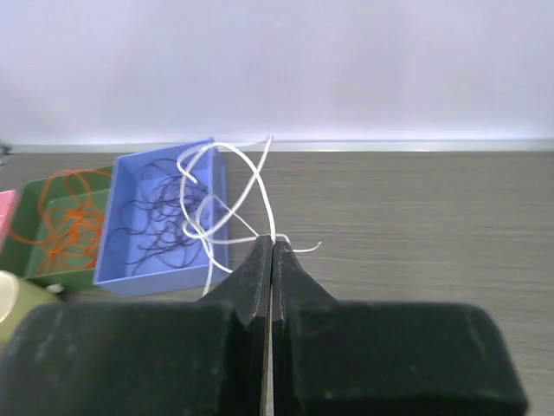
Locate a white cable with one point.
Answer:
(228, 187)

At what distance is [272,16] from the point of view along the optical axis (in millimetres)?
439

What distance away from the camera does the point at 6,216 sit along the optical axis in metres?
0.543

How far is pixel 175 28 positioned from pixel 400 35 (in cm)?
30.6

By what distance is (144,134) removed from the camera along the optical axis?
0.680 metres

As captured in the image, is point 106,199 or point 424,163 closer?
point 424,163

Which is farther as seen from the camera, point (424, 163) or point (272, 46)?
point (424, 163)

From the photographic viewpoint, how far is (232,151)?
64.0 centimetres

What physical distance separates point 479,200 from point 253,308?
0.523 m

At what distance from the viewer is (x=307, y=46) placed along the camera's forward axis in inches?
18.43

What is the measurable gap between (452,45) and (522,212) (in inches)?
9.95

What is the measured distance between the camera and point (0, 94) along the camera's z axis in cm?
63.0

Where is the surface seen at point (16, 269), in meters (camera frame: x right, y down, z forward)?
(-0.424, 0.099, 0.544)

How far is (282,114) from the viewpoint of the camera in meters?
0.585

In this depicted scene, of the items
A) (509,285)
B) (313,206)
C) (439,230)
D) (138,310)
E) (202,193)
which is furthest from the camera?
(202,193)

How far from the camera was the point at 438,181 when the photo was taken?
1.724 feet

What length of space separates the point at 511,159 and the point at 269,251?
0.552 metres

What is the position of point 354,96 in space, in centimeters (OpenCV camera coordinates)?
(12.0, -17.5, 53.2)
